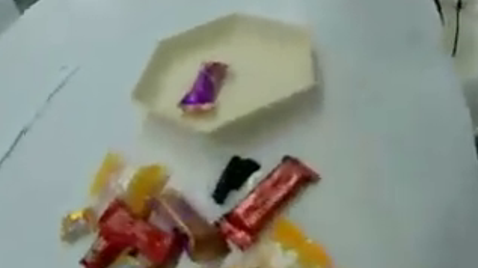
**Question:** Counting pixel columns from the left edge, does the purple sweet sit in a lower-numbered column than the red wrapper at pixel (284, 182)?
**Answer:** Yes.

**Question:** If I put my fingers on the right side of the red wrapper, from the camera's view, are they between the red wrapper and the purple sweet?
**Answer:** No.

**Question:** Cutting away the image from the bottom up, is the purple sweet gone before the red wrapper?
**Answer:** No.

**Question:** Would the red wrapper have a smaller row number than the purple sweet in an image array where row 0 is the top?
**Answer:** No.

